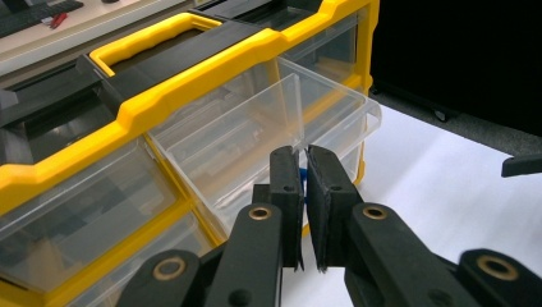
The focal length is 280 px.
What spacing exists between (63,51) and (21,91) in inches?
40.28

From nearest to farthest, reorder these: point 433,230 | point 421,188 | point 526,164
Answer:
point 526,164 < point 433,230 < point 421,188

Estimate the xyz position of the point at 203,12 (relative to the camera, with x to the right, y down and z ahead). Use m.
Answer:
(-0.070, -0.147, 0.288)

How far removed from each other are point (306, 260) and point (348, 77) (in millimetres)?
259

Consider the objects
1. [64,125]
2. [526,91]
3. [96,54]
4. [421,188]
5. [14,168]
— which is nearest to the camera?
[14,168]

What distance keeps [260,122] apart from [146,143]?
0.275ft

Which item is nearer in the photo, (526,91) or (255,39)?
(255,39)

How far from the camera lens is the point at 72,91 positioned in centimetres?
20.0

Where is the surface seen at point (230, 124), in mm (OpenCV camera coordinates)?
(-28, -20, 198)

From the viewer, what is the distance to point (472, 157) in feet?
1.536

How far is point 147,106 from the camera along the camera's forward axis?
17.2cm

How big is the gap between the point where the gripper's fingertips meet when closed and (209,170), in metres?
0.114

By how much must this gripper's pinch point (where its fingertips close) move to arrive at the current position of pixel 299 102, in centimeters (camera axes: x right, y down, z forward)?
(1.4, -4.8, 11.8)

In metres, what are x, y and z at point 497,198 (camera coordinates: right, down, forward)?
(0.341, 0.069, 0.412)

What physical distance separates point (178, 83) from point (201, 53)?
0.039 m

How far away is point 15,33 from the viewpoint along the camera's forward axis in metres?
1.134

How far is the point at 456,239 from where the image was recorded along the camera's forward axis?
0.383m

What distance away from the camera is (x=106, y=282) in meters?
0.217

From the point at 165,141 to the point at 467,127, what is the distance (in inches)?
58.30

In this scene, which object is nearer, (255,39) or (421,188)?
(255,39)

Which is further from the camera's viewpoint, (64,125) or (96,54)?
(96,54)

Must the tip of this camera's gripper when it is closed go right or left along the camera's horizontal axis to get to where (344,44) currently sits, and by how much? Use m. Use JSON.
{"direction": "right", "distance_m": 0.068}

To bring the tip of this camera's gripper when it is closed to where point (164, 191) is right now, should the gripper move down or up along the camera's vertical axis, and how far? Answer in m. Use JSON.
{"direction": "down", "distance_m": 0.024}

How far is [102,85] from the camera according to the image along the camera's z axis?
0.200 metres

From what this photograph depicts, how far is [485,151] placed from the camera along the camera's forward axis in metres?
0.472

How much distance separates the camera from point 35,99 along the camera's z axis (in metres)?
0.202

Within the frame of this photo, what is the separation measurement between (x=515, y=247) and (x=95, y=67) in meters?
0.526
